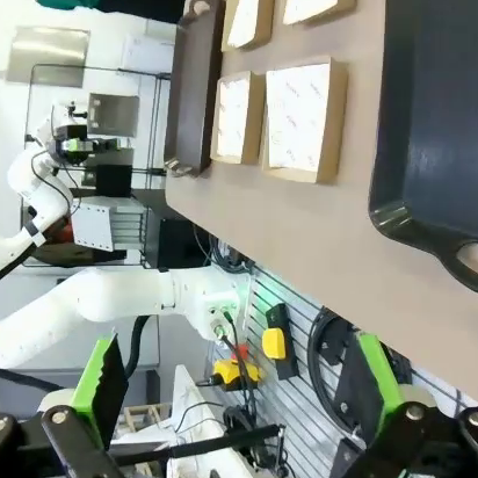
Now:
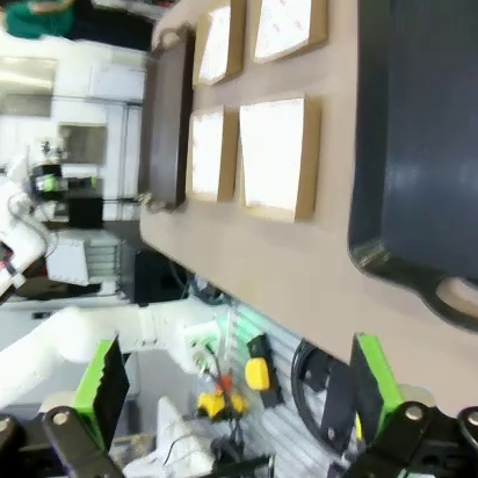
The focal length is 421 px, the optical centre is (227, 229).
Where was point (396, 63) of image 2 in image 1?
[422, 28]
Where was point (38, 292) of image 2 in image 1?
[64, 259]
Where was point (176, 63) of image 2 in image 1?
[206, 31]
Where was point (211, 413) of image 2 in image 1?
[226, 381]
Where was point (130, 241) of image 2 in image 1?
[156, 209]
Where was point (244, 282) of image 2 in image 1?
[266, 248]
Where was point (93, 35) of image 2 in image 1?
[126, 7]
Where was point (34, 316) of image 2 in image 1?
[57, 281]
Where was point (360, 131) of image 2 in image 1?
[384, 93]
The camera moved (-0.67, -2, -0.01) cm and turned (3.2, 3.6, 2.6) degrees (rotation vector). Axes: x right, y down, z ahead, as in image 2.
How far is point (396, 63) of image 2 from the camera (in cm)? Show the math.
Same point in image 1: (422, 28)
Lens distortion: too large to triangulate
Estimated depth ≈ 35.5 cm
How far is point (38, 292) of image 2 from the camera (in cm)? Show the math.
Same point in image 1: (64, 259)
Lens distortion: too large to triangulate
Estimated depth ≈ 383.8 cm
